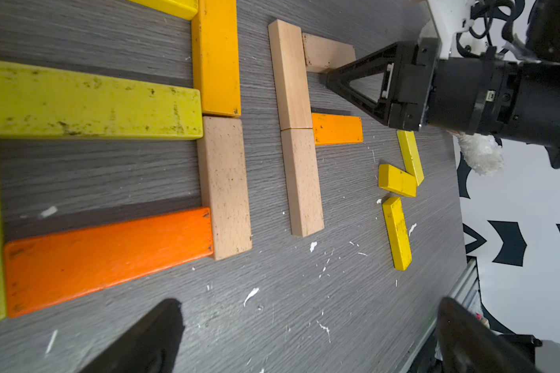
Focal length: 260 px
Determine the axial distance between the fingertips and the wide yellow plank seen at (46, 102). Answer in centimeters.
5.7

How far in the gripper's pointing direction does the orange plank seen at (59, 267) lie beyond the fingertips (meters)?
0.025

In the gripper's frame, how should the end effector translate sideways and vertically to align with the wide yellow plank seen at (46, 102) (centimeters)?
left 11.6 / up 5.8

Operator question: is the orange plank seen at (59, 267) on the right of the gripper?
no

